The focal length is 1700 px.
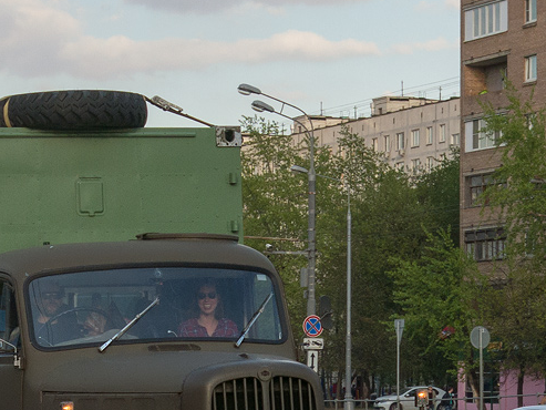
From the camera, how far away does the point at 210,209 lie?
1131 centimetres

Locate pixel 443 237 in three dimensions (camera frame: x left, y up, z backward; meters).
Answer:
(-6.93, -1.34, -69.65)

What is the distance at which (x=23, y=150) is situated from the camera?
1093cm

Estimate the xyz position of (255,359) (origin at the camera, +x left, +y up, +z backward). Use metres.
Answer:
(0.09, -0.80, -8.83)

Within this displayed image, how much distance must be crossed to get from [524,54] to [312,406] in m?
64.8

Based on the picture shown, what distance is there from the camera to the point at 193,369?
8.86 meters

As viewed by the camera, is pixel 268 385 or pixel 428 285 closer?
pixel 268 385

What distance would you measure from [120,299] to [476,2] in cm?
6728

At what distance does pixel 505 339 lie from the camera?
6051 centimetres

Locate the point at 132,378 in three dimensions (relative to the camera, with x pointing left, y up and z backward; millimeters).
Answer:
(752, -927, -9038)

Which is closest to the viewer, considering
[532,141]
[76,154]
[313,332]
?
[76,154]

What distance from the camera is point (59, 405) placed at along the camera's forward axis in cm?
930

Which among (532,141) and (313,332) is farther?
(532,141)

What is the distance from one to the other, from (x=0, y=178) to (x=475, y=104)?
6524cm

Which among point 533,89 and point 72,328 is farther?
point 533,89

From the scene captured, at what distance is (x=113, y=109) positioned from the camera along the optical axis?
36.2 feet

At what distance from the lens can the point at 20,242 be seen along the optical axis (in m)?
10.7

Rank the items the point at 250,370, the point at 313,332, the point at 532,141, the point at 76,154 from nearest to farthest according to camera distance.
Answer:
the point at 250,370 → the point at 76,154 → the point at 313,332 → the point at 532,141

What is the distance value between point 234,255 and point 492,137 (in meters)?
59.7

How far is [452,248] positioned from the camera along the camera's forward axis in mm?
69203

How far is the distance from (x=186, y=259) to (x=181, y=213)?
1.14 metres

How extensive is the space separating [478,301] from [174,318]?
52.3 meters

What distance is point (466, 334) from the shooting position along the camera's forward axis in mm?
65223
